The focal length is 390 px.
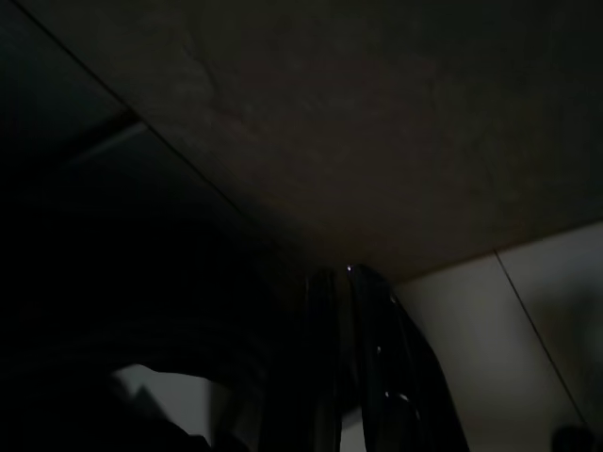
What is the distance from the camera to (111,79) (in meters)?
0.325

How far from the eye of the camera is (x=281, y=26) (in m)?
0.299

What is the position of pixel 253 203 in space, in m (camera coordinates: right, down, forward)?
(-0.066, -0.025, 0.504)

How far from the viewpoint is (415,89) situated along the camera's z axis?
0.371m

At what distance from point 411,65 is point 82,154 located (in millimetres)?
337

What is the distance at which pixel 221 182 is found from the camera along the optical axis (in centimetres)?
45.8

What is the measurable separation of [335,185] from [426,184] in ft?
0.399

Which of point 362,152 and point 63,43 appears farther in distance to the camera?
point 362,152

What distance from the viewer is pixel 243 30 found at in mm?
299

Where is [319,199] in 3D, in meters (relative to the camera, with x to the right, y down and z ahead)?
(0.020, -0.032, 0.508)

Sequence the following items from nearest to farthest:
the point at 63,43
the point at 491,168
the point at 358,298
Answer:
the point at 358,298 < the point at 63,43 < the point at 491,168

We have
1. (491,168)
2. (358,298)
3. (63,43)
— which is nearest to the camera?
(358,298)

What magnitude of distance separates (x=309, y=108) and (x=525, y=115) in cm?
23.9

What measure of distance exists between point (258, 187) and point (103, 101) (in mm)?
190

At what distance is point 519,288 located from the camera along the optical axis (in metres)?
0.707

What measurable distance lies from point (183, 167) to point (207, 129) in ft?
0.220

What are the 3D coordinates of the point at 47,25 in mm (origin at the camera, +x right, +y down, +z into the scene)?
(-185, -142, 280)

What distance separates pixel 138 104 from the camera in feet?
1.152

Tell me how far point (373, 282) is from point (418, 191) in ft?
1.509

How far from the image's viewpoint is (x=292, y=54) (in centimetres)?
32.1

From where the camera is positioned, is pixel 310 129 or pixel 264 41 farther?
pixel 310 129

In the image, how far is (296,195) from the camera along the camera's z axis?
0.494m

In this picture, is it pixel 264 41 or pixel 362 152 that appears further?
pixel 362 152
